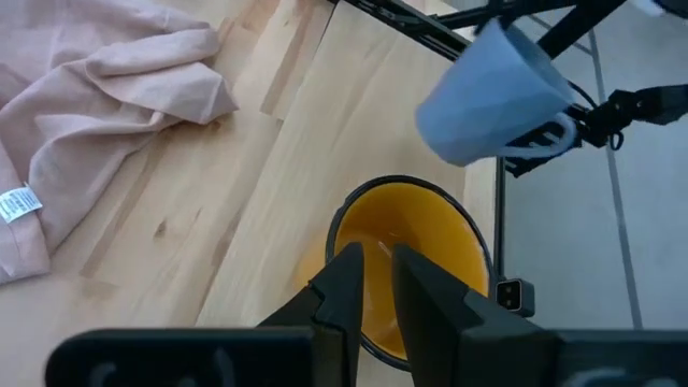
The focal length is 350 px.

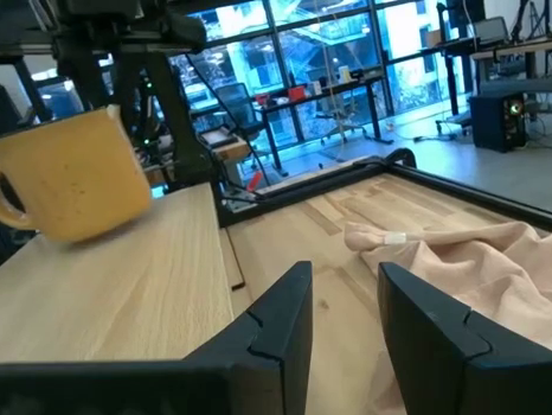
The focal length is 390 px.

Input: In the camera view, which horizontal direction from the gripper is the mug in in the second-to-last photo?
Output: right
